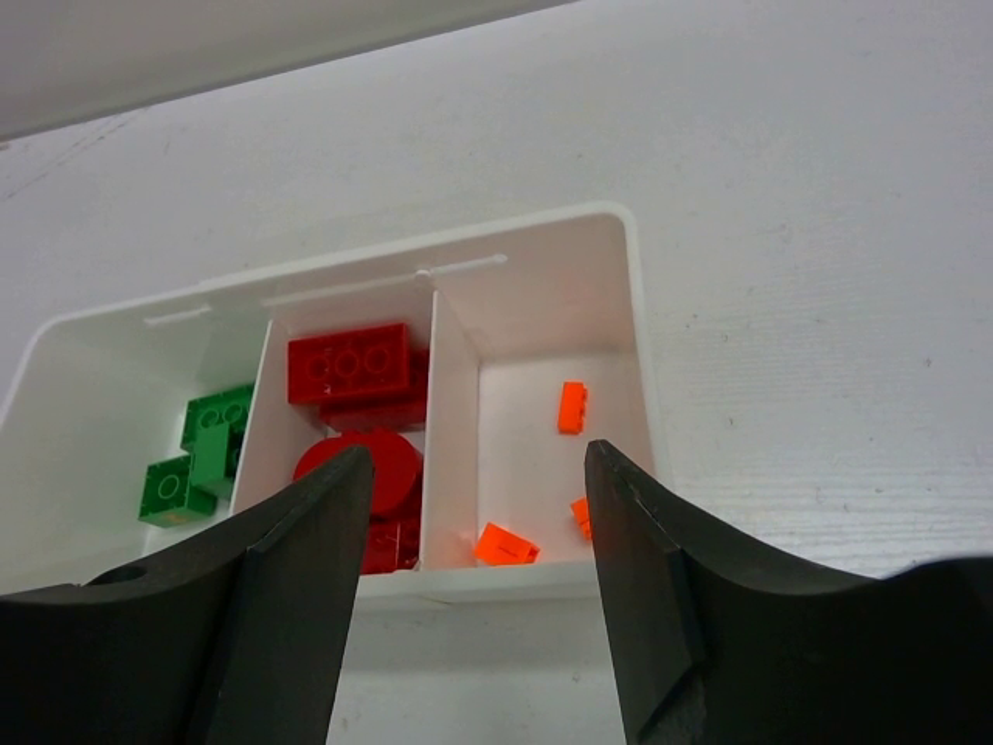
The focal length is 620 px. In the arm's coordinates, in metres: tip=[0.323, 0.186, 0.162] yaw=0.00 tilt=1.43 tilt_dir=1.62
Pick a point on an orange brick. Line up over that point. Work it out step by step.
Orange brick: at (574, 391)
Spot straight below the gripper: (585, 583)
Gap right in the picture ~ 0.004 m
Gap up in the picture ~ 0.086 m
Picture right, in the arm's axes = (cos(yaw), sin(yaw)) = (cos(0.00), sin(0.00)) = (1.000, 0.000)
Picture up, in the arm's axes = (-sin(yaw), cos(yaw)) = (0.000, 1.000)
Move = gap right * picture right + gap up * picture up = 0.004 * (1.000, 0.000) + 0.086 * (0.000, 1.000) = (0.004, 0.086) m
New position = tip + move = (0.323, 0.186) + (0.004, 0.086) = (0.327, 0.272) m
Distance to move = sqrt(0.004**2 + 0.086**2) = 0.086 m
Lined up before the move (within 0.02 m)? 0.086 >= 0.02, so no
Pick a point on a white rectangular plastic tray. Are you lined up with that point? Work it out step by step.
White rectangular plastic tray: at (525, 303)
Spot straight below the gripper: (585, 583)
Gap right in the picture ~ -0.009 m
Gap up in the picture ~ 0.115 m
Picture right, in the arm's axes = (cos(yaw), sin(yaw)) = (cos(0.00), sin(0.00)) = (1.000, 0.000)
Picture up, in the arm's axes = (-sin(yaw), cos(yaw)) = (0.000, 1.000)
Move = gap right * picture right + gap up * picture up = -0.009 * (1.000, 0.000) + 0.115 * (0.000, 1.000) = (-0.009, 0.115) m
New position = tip + move = (0.323, 0.186) + (-0.009, 0.115) = (0.314, 0.301) m
Distance to move = sqrt((-0.009)**2 + 0.115**2) = 0.115 m
Lined up (within 0.02 m)? 0.115 >= 0.02, so no
